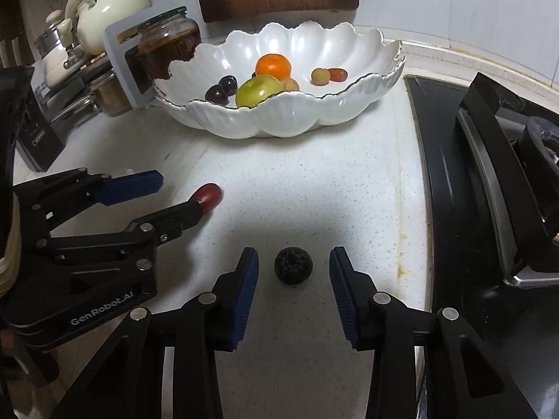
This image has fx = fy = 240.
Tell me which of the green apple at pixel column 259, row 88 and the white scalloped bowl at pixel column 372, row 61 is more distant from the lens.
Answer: The white scalloped bowl.
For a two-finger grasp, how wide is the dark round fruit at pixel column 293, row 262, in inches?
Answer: Approx. 0.9 inches.
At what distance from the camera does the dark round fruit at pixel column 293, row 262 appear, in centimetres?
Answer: Approx. 13.2 centimetres.
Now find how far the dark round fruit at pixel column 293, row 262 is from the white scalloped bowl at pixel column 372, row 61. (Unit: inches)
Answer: Approx. 10.2 inches.
